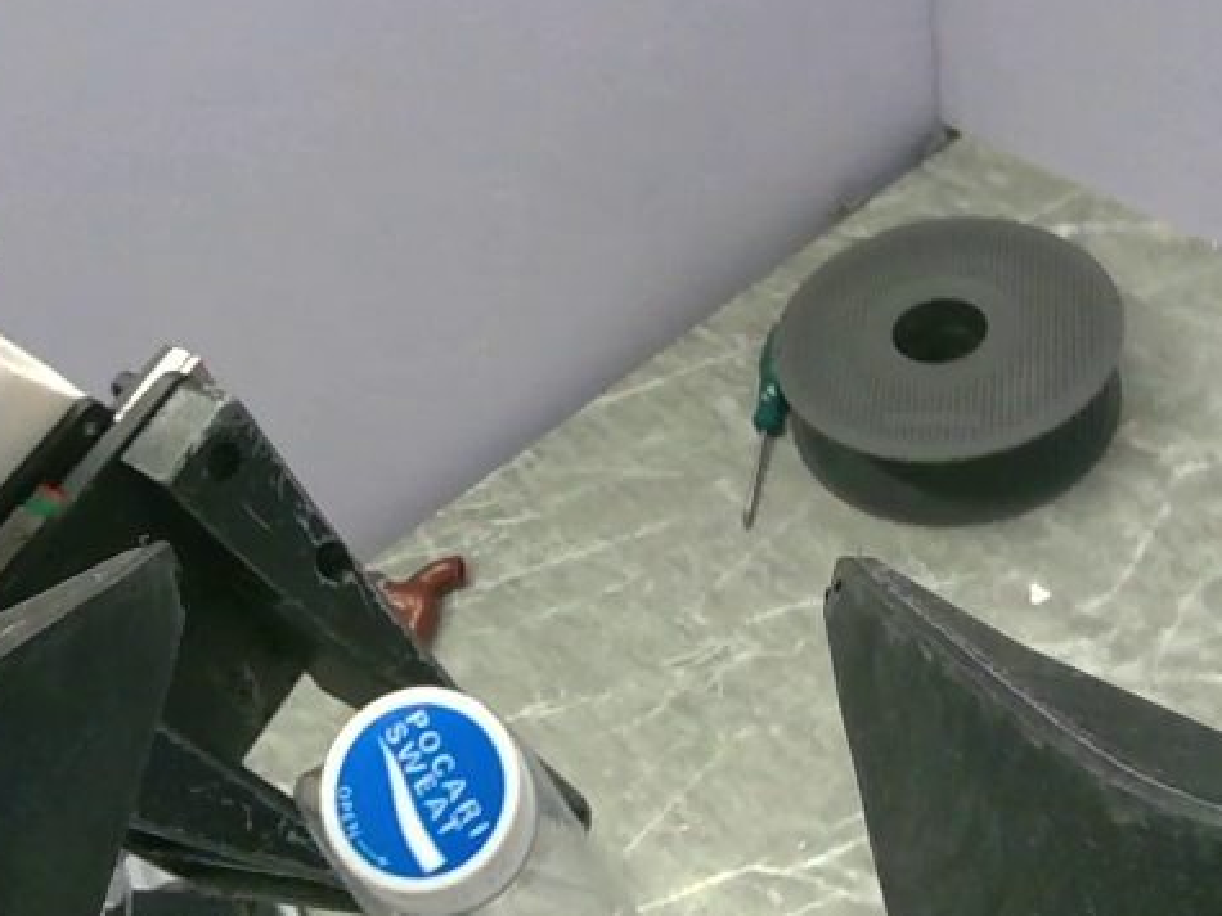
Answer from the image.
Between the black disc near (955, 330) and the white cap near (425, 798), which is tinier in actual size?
white cap
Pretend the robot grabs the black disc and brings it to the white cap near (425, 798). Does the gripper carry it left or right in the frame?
left
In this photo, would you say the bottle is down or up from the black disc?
down
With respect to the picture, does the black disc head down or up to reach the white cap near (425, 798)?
down
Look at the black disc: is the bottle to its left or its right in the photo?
left
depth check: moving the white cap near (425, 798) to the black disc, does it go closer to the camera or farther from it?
farther
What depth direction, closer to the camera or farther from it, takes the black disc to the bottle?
closer
